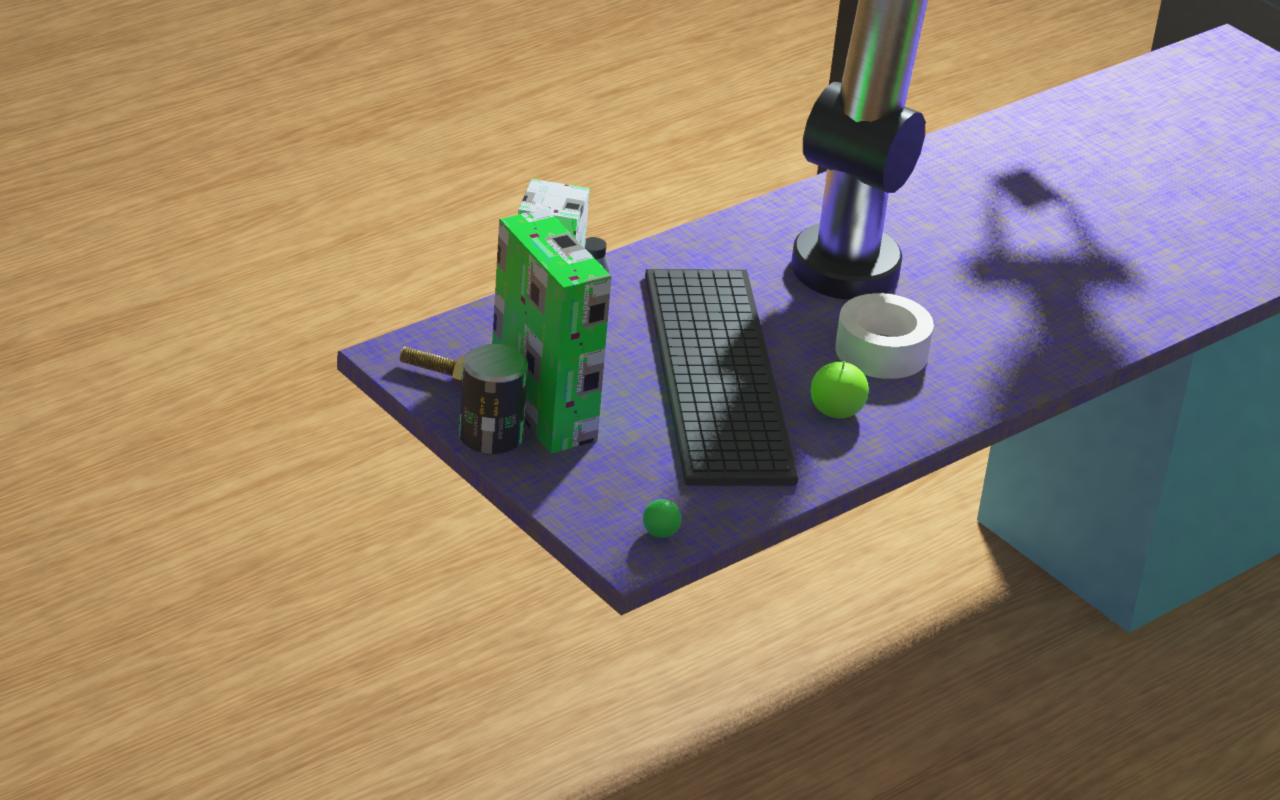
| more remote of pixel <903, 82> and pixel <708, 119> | Pixel <708, 119>. |
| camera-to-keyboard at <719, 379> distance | 3.36 m. |
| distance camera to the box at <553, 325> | 3.15 m. |
